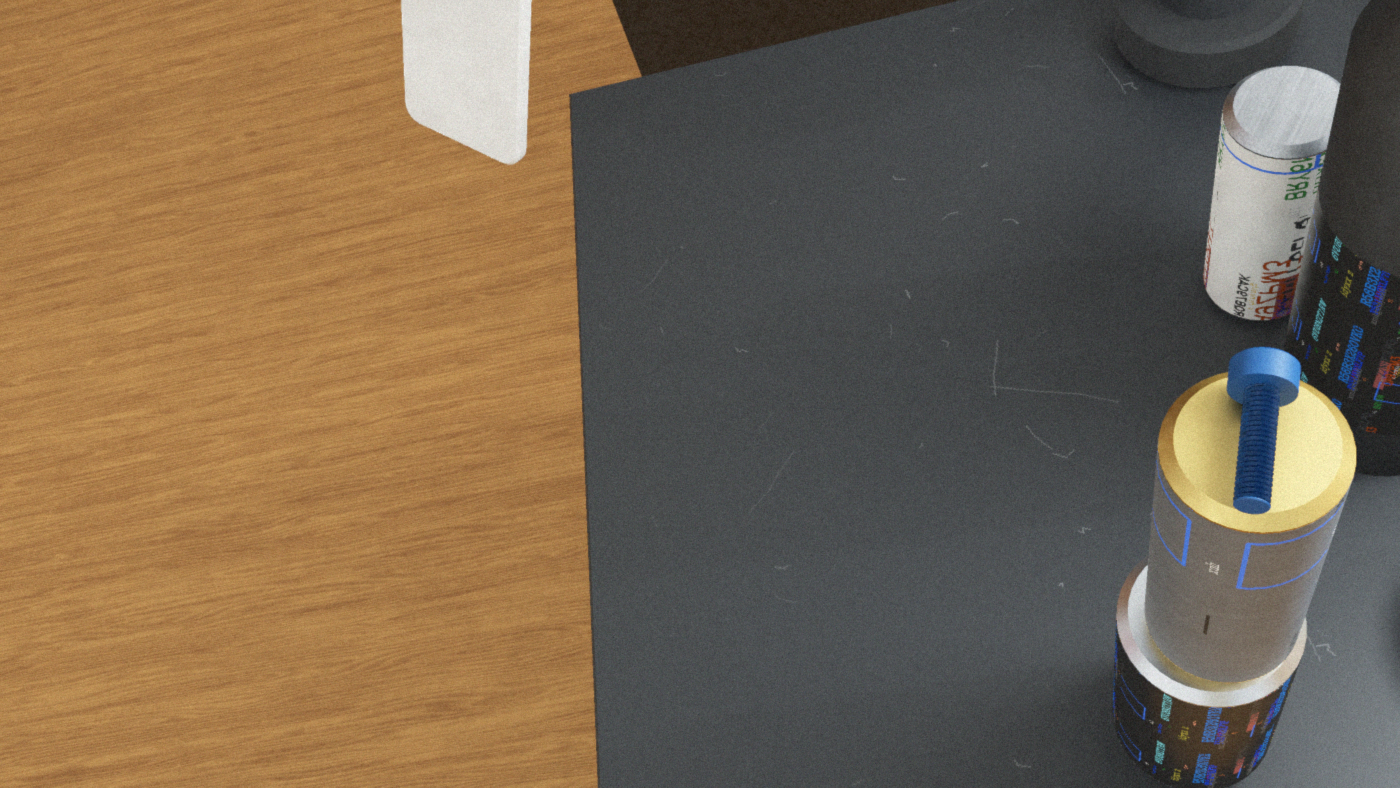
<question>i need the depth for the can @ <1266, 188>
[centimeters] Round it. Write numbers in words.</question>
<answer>Sixty-one centimetres</answer>
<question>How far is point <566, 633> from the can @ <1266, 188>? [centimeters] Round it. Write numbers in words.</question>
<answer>One hundred six centimetres</answer>
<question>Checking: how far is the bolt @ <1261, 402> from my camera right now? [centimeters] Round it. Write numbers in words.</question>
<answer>Thirty-eight centimetres</answer>
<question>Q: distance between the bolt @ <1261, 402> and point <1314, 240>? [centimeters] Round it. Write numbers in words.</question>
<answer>Twenty-one centimetres</answer>
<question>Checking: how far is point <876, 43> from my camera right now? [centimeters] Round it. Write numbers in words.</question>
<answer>Eighty-six centimetres</answer>
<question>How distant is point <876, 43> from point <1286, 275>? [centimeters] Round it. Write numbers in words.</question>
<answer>Thirty-one centimetres</answer>
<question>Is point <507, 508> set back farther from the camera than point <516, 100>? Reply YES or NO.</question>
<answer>YES</answer>
